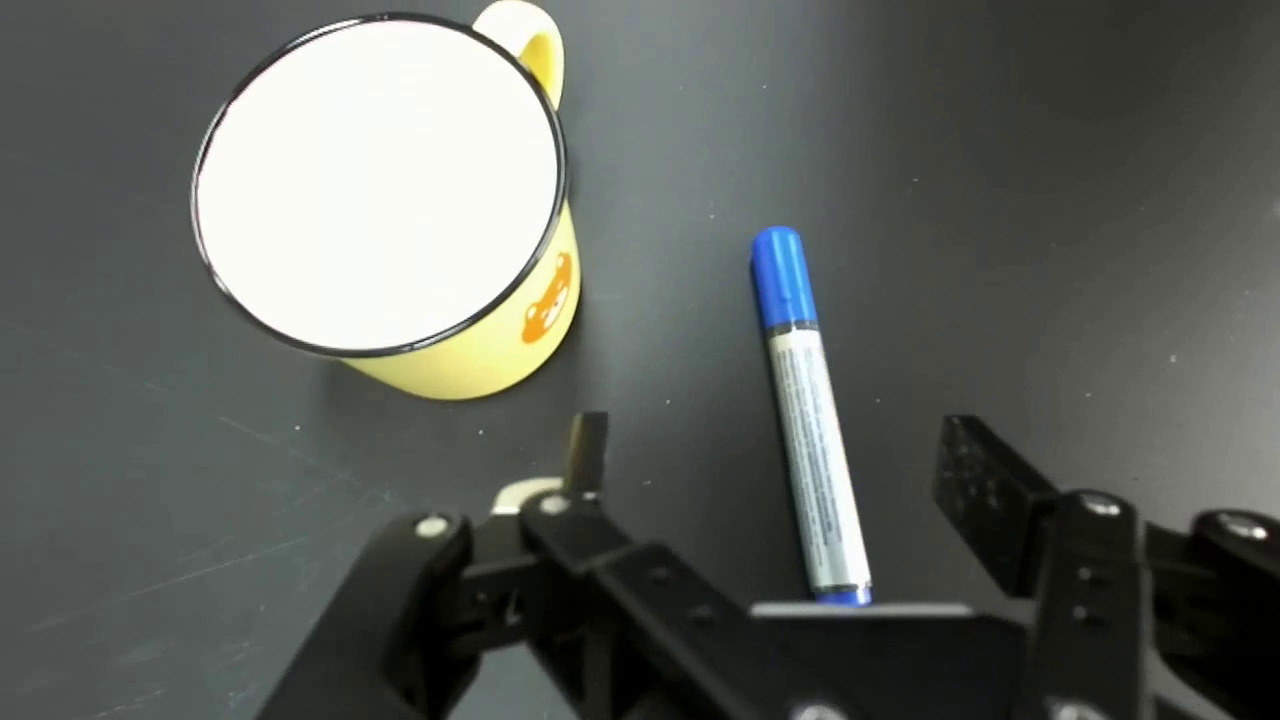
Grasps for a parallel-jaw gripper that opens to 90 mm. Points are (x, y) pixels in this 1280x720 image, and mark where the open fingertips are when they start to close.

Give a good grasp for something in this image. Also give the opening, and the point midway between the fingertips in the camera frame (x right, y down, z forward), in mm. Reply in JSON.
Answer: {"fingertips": [[746, 412], [860, 396]], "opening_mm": 40, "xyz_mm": [55, 14, 253]}

